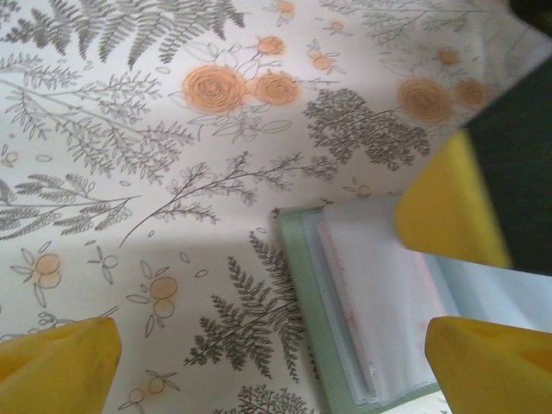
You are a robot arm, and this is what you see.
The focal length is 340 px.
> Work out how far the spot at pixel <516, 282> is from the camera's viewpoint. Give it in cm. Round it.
18 centimeters.
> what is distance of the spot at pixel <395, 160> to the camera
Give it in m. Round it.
0.21 meters.
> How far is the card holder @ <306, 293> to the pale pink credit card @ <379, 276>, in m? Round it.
0.04 meters.
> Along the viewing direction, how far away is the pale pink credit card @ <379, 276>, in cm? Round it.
17 centimeters.
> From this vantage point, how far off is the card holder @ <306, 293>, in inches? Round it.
7 inches.
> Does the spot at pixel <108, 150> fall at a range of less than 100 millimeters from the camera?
Nope.
